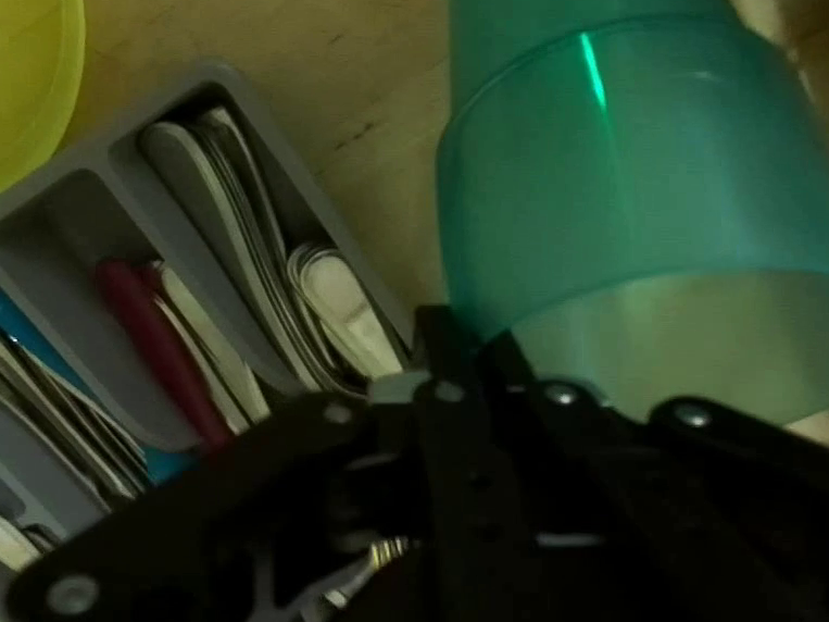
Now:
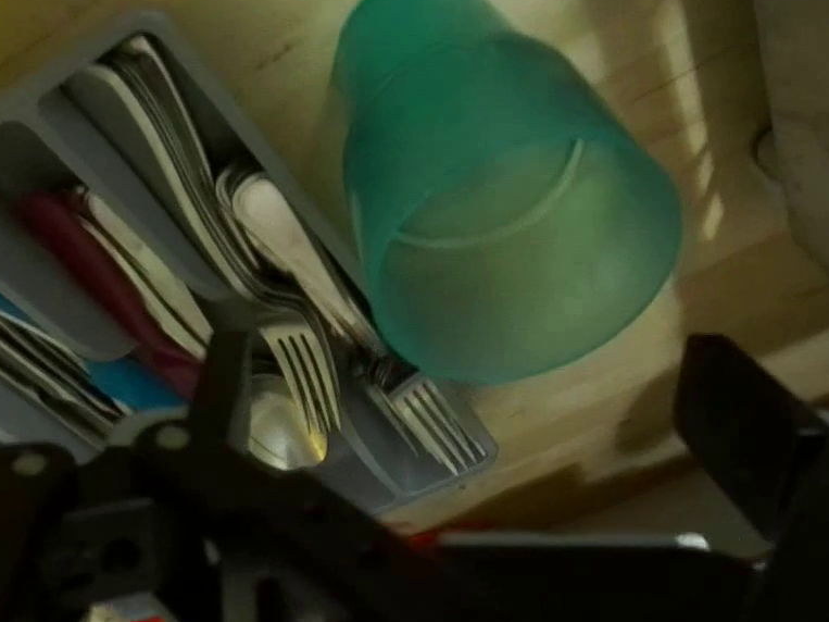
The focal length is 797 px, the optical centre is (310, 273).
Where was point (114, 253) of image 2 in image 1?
[184, 334]
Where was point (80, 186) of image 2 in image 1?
[156, 259]
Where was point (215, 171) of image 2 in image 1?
[289, 249]
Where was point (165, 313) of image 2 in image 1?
[231, 406]
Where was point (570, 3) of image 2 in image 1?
hidden
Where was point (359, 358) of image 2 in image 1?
hidden
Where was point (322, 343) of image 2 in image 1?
hidden
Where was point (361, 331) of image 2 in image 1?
hidden
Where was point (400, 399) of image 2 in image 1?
hidden
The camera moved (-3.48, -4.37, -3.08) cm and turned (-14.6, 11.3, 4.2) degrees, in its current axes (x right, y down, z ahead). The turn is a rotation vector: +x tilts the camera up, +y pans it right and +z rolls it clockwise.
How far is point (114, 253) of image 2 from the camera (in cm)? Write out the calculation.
Match in image 1: (184, 334)
Lens distortion: small
Corrected for the turn = (184, 334) rotated by (14.6, -11.3, -4.2) degrees = (10, 142)
Shift in y = 142 − 253 = -111 px
Pixels from centre = 142 − 273 = -131 px
Depth = (focal length × move down − pixels from centre × move ahead) ÷ shift = (797 × (-4.37) − (-131) × (-3.08)) ÷ (-111) = (-3482.89 − 403.48) ÷ (-111) = -3886.37 ÷ (-111) = 35.0 cm
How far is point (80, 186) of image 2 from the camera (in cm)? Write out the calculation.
Match in image 1: (156, 259)
Lens distortion: small
Corrected for the turn = (156, 259) rotated by (14.6, -11.3, -4.2) degrees = (-35, 61)
Shift in y = 61 − 186 = -125 px
Pixels from centre = 61 − 273 = -212 px
Depth = (focal length × move down − pixels from centre × move ahead) ÷ shift = (797 × (-4.37) − (-212) × (-3.08)) ÷ (-125) = (-3482.89 − 652.96) ÷ (-125) = -4135.85 ÷ (-125) = 33.1 cm
